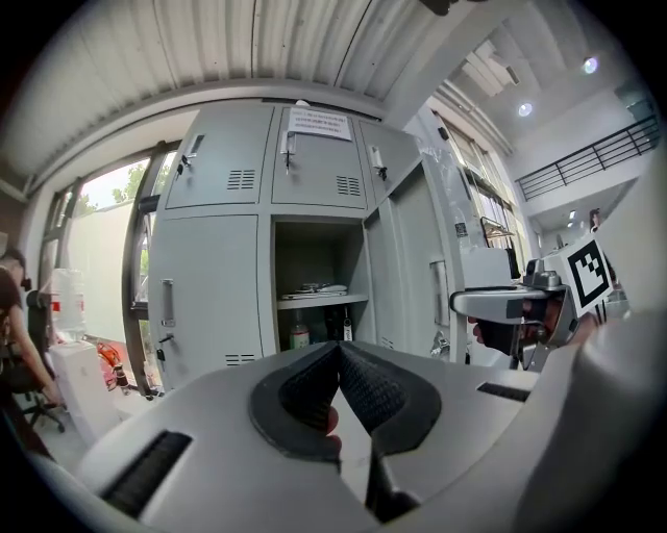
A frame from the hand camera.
* **farther item, point column 387, row 396 vs point column 377, row 251:** point column 377, row 251
* **more remote of point column 465, row 185 and point column 360, row 191:** point column 465, row 185
* **depth to point column 352, row 174 (inches):** 17.0
* **nearer the camera, point column 325, row 199 or point column 239, row 360:** point column 239, row 360
